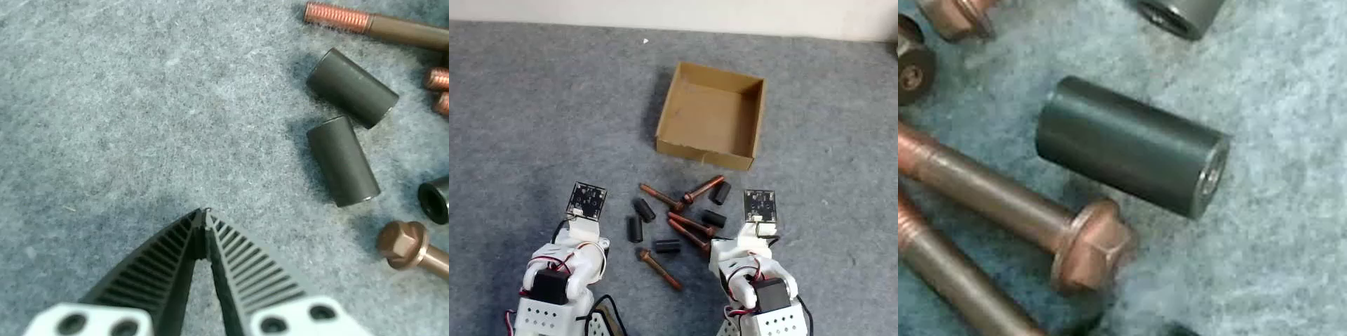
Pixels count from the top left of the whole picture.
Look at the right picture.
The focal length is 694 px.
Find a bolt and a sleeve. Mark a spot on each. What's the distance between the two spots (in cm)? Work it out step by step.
Bolt: at (979, 182), depth ≈ 13.7 cm
Sleeve: at (1133, 146), depth ≈ 12.4 cm
Offset across the image ≈ 3.2 cm
Depth offset = 13.7 - 12.4 = 1.3 cm
Straight-line distance = √(offset across the image² + depth offset²) = √(3.2² + 1.3²) = 3.5 cm
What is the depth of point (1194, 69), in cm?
14.4
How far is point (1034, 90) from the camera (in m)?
0.149
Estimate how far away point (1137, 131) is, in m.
0.124
